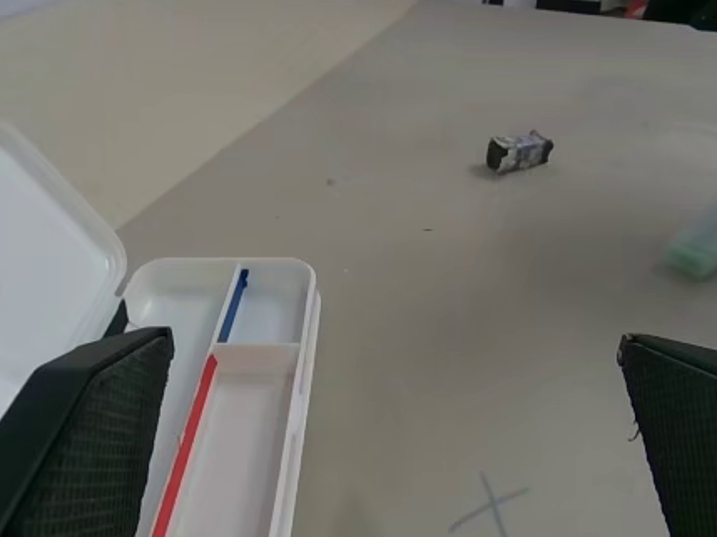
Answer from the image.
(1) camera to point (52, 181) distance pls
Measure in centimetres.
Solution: 25.4 centimetres
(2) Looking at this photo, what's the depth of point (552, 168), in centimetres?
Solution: 41.4 centimetres
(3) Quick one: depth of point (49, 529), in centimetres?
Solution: 6.1 centimetres
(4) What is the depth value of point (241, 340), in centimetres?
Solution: 27.1 centimetres
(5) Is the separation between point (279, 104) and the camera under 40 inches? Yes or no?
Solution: yes
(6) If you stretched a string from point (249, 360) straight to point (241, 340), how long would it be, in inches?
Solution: 0.7 inches
